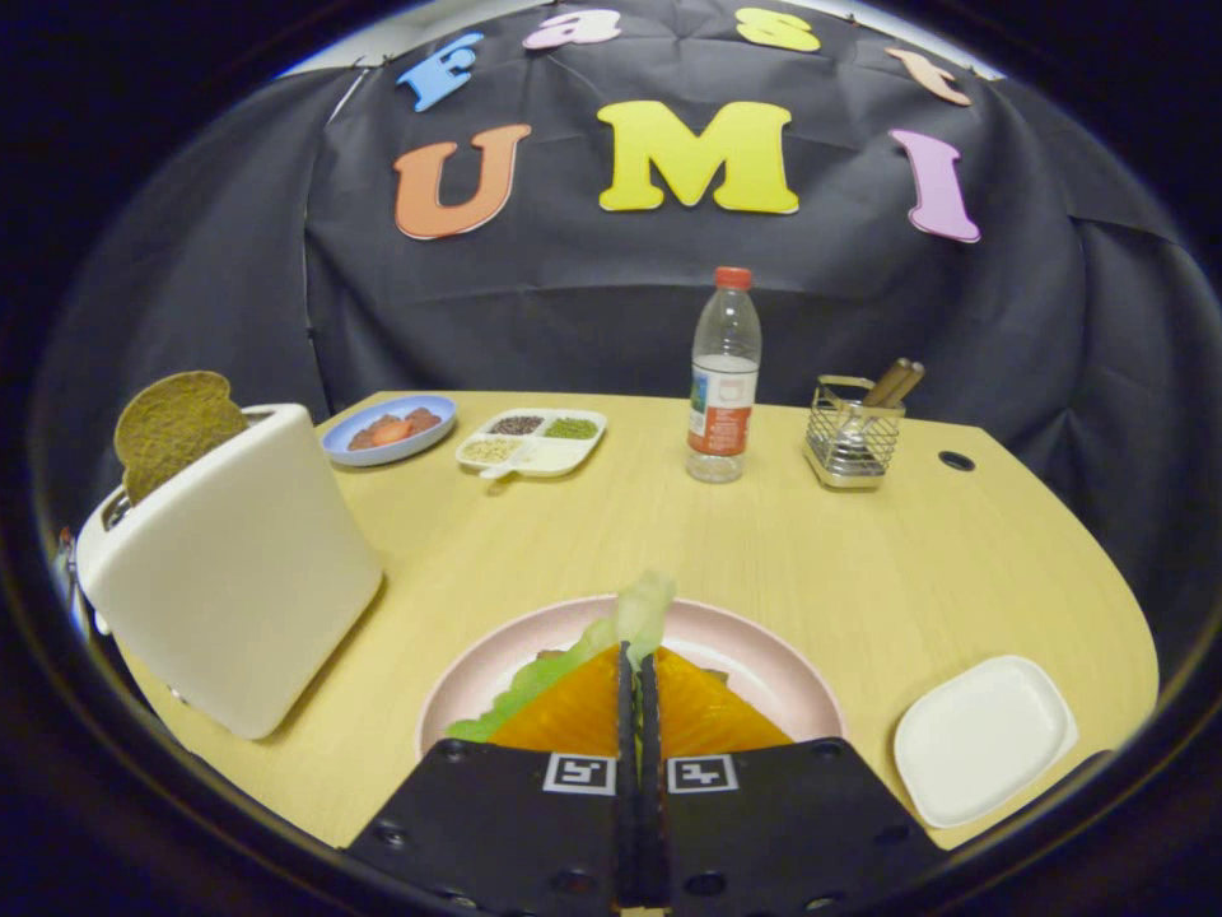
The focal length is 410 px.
the plastic bottle grasp width (centimeters) = 5.9
camera range to the pink plate (centimeters) = 21.8
the blue dish-the red cap closer to camera = red cap
